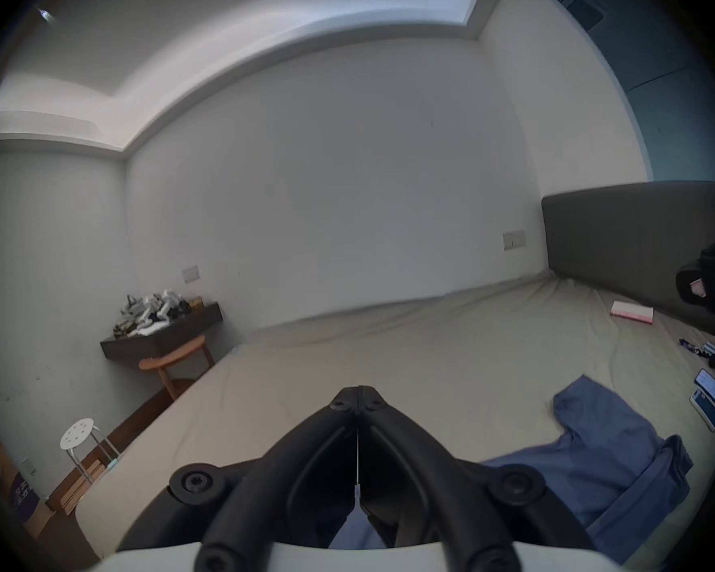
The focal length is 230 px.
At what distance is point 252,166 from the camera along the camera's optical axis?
1225mm

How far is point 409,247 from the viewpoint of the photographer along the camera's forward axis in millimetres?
1267

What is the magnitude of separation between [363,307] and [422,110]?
1269 millimetres

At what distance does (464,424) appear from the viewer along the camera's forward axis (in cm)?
40.6

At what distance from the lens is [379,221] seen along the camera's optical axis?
1249 millimetres

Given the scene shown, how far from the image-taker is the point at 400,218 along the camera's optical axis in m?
1.237

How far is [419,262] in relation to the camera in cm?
128.0

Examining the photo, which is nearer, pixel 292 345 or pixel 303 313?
pixel 292 345

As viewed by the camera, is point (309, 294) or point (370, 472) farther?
point (309, 294)

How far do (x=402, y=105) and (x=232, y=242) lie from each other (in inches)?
53.97

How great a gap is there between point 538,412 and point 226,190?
70.81 inches

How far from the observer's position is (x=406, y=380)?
0.625 metres

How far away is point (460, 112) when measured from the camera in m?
1.069

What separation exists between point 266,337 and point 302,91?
5.130 feet

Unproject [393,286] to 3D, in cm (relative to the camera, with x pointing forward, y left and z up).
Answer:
(132.0, -21.1, -0.5)

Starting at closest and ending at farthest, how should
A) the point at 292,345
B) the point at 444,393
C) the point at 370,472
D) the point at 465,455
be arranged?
the point at 370,472 → the point at 465,455 → the point at 444,393 → the point at 292,345

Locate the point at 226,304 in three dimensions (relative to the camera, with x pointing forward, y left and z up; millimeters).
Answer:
(1426, 912, -127)

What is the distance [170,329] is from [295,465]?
1387 millimetres

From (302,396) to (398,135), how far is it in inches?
54.19

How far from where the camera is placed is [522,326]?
0.715 metres

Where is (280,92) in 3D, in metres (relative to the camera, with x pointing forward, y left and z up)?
(1.107, 0.506, 1.286)

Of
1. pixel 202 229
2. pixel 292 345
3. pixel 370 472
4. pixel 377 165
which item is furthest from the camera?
pixel 202 229

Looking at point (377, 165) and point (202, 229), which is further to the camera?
point (202, 229)
